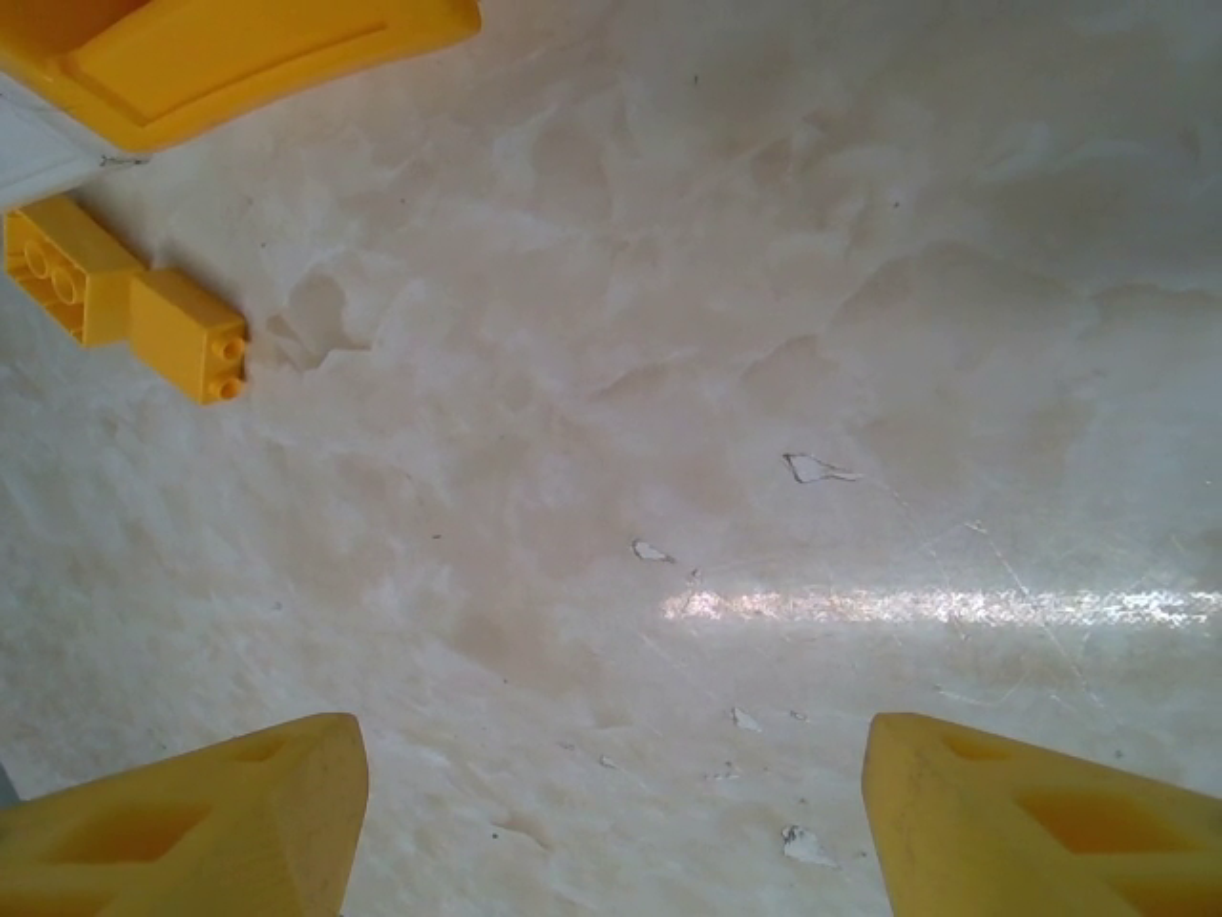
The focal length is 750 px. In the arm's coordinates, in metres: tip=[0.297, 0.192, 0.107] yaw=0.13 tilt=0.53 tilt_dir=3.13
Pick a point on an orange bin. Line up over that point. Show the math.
Orange bin: at (149, 71)
Going straight down, the gripper lands at: (829, 482)
Gap right in the picture ≈ -0.152 m
Gap up in the picture ≈ 0.089 m
Picture right, in the arm's axes = (cos(yaw), sin(yaw)) = (cos(0.13), sin(0.13)) = (0.992, 0.130)
Picture up, in the arm's axes = (-sin(yaw), cos(yaw)) = (-0.130, 0.992)
Move = gap right × picture right + gap up × picture up = -0.152 × (0.992, 0.130) + 0.089 × (-0.130, 0.992) = (-0.162, 0.069) m
New position = tip + move = (0.297, 0.192) + (-0.162, 0.069) = (0.135, 0.261) m
Distance to move = √((-0.162)² + 0.069²) = 0.176 m
Lined up before the move (within 0.02 m)? 0.176 ≥ 0.02, so no
